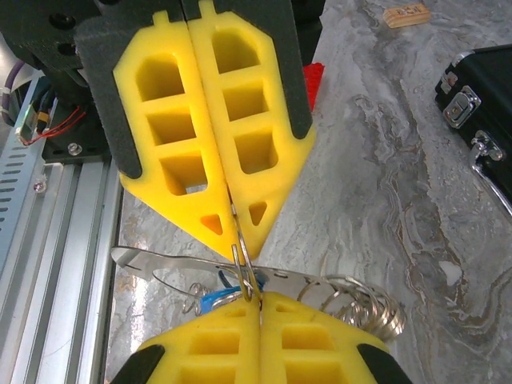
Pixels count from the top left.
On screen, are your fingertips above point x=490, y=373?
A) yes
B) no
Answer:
A
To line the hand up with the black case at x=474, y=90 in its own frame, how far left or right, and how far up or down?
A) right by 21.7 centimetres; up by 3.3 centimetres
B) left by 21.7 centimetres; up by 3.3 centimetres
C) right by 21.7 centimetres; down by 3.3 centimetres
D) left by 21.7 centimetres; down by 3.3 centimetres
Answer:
A
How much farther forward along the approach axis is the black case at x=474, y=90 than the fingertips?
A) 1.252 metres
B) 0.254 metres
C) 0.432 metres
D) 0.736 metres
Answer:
B
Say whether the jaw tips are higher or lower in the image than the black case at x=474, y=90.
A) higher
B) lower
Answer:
B
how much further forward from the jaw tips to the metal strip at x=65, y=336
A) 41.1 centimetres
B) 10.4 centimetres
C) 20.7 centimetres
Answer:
B
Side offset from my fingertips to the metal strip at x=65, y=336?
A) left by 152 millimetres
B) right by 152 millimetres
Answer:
A
